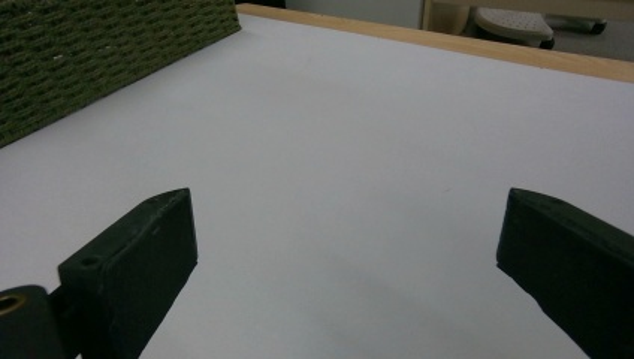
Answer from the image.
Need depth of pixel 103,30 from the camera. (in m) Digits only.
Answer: 0.380
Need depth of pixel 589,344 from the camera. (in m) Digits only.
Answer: 0.063
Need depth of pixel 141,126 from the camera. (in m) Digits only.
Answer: 0.353
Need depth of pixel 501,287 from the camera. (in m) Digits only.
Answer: 0.186
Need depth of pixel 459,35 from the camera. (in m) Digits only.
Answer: 1.772
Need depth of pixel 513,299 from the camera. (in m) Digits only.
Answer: 0.180
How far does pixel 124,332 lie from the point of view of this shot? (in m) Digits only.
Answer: 0.065
